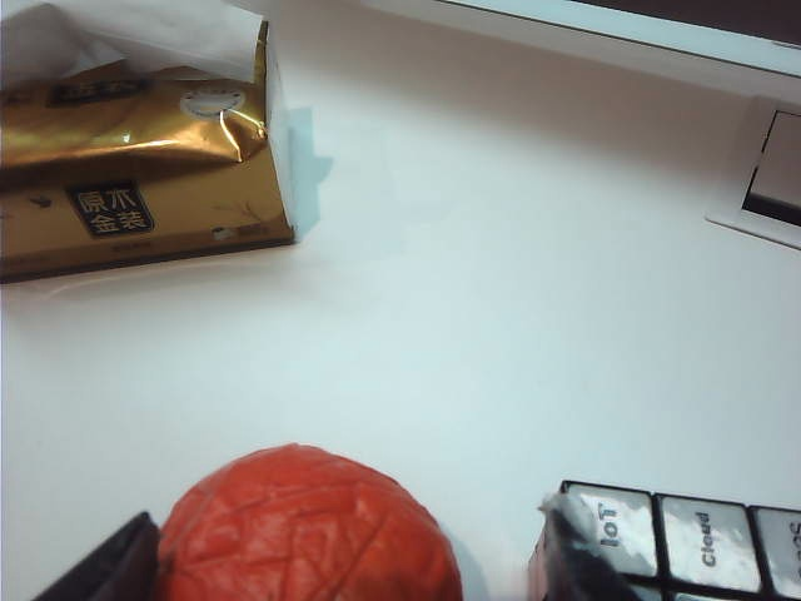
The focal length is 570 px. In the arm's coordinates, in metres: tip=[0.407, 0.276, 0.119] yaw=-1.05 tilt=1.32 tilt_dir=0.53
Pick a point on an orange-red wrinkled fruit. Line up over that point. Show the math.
Orange-red wrinkled fruit: pixel (295, 522)
Going straight down, the gripper lands at: (354, 520)
Gap right in the picture ≈ -0.009 m
Gap up in the picture ≈ -0.002 m
Picture right, in the arm's axes = (cos(yaw), sin(yaw)) = (cos(-1.05), sin(-1.05)) = (0.498, -0.867)
Picture up, in the arm's axes = (-sin(yaw), cos(yaw)) = (0.867, 0.498)
Move = gap right × picture right + gap up × picture up = -0.009 × (0.498, -0.867) + (-0.002) × (0.867, 0.498) = (-0.006, 0.007) m
Target = tip + move = (0.407, 0.276) + (-0.006, 0.007) = (0.401, 0.283) m
Length of the move = √((-0.006)² + 0.007²) = 0.009 m
Lined up before moving (within 0.02 m)? 0.009 < 0.02, so yes
